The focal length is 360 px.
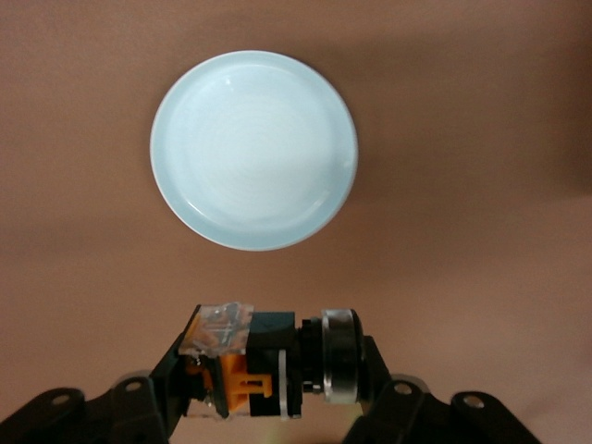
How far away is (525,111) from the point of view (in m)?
0.35

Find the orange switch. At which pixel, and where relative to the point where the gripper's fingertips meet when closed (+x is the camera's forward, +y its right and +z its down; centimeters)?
[263,363], offset (-4.3, -0.2, -1.6)

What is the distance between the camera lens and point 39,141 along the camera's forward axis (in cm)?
31.7

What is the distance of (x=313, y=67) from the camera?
31.5 centimetres

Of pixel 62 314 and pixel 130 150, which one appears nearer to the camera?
pixel 130 150

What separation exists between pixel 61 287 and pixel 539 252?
554mm

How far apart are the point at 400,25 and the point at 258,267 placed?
0.27 metres

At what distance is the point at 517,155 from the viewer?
37.4cm

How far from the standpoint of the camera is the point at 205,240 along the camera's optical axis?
0.38m

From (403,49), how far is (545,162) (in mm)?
203

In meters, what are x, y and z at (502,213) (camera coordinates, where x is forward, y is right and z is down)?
(0.404, 0.231, -0.014)

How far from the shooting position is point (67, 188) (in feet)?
1.11

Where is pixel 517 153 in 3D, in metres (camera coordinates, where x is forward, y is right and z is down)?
(0.372, 0.229, -0.076)

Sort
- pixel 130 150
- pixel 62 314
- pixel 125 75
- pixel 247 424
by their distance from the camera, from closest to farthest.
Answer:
pixel 125 75, pixel 130 150, pixel 62 314, pixel 247 424

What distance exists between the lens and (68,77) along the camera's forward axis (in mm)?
297

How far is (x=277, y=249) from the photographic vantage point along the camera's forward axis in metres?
0.39

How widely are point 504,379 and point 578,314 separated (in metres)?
0.14

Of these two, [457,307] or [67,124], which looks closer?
[67,124]
